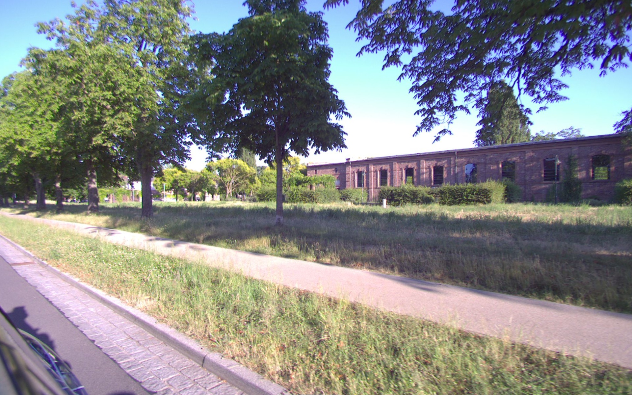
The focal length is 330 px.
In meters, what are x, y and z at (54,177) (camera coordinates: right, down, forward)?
(-24.99, -1.77, 32.00)

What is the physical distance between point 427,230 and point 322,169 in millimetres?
48769

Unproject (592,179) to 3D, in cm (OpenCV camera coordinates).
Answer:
(2947, -172, 3448)

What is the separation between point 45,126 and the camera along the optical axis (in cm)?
2308

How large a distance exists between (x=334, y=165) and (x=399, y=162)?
39.6 feet

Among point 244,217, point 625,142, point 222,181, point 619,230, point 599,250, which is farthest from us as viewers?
point 222,181

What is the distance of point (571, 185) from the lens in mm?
35508

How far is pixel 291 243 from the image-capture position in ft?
27.2

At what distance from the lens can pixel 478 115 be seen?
410 inches

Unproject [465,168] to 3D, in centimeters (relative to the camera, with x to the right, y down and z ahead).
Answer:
(2015, -359, 4294)

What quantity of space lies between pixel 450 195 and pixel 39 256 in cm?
2933

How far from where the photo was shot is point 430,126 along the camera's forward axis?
27.8ft

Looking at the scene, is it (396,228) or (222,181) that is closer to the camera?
(396,228)

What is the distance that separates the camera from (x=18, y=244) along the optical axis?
1091 centimetres

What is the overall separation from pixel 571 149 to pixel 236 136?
127ft

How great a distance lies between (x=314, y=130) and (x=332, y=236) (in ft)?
9.45

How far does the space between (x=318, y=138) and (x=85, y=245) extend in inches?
289

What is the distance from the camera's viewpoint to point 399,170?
48809 millimetres

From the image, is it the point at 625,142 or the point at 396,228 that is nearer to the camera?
the point at 396,228

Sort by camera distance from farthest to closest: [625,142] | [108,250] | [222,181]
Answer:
[222,181] → [625,142] → [108,250]

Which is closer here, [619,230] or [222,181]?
[619,230]

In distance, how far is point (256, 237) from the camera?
958 centimetres

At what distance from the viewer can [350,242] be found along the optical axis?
8199mm
